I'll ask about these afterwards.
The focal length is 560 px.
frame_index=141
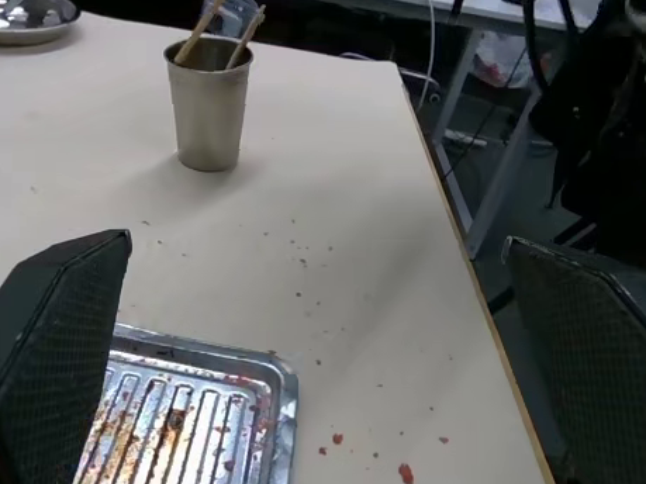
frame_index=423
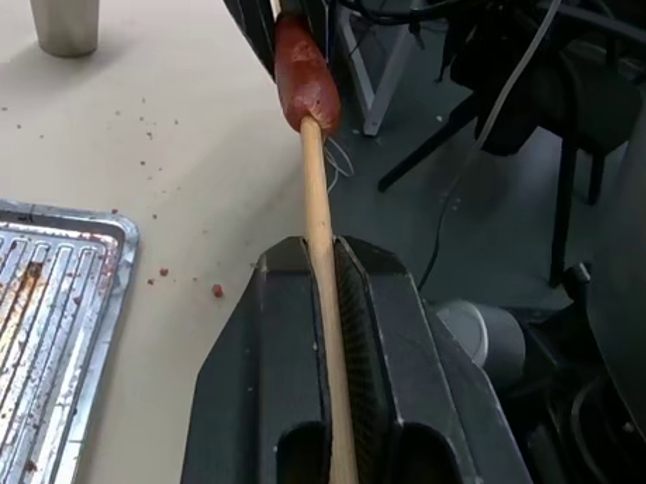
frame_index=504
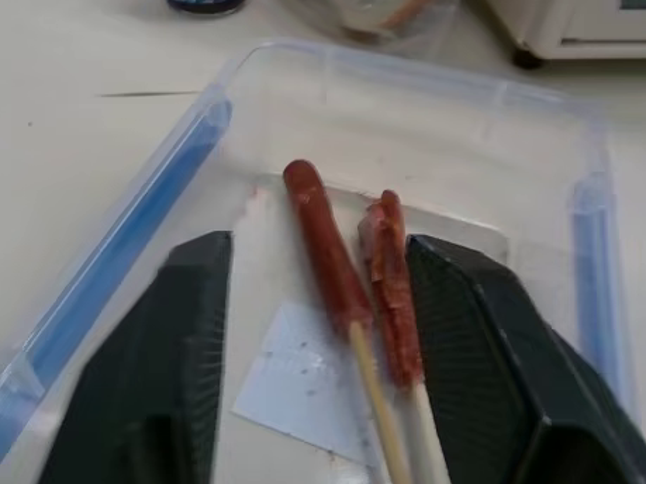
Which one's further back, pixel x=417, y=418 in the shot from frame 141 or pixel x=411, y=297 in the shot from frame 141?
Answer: pixel x=411, y=297 in the shot from frame 141
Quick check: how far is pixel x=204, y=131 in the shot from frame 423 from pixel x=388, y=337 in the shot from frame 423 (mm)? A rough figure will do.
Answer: 356
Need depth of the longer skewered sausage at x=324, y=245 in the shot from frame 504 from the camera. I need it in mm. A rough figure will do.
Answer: 222
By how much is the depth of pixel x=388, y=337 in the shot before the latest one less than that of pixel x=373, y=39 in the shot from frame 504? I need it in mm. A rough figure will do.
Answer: 286
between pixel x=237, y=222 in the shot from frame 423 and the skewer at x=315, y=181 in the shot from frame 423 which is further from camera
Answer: pixel x=237, y=222 in the shot from frame 423
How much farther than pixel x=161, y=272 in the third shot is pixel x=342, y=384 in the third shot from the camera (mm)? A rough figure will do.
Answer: 120
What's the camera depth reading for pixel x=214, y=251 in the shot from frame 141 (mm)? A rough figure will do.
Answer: 337
